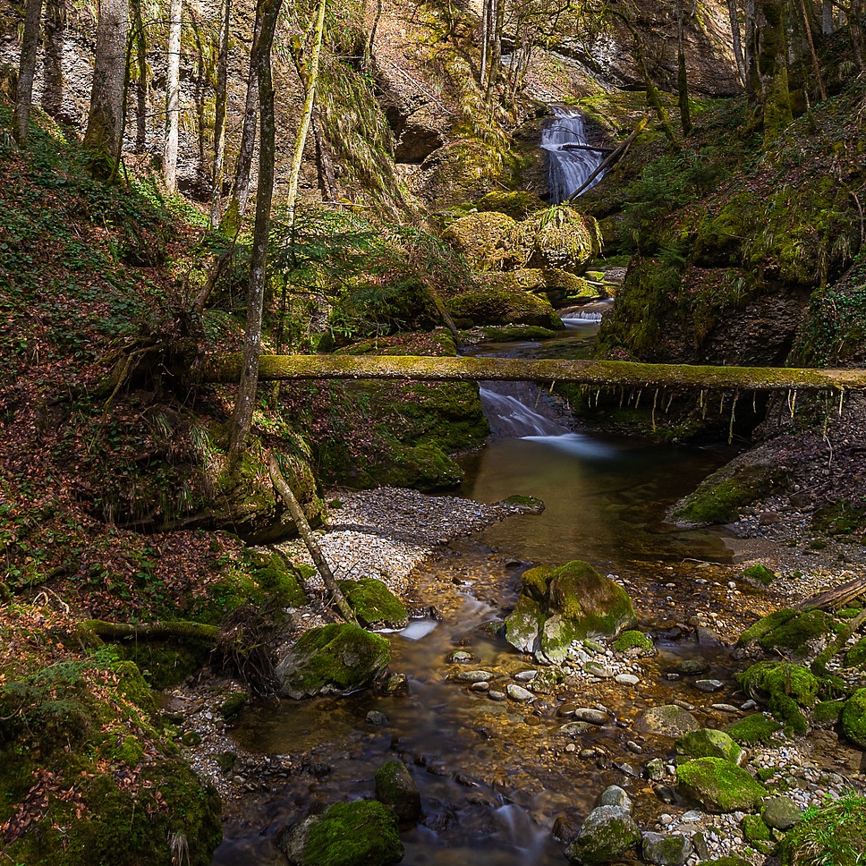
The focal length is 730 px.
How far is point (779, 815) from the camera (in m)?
4.391
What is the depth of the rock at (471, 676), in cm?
630.9
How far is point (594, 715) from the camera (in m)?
5.648
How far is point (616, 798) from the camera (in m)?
4.688
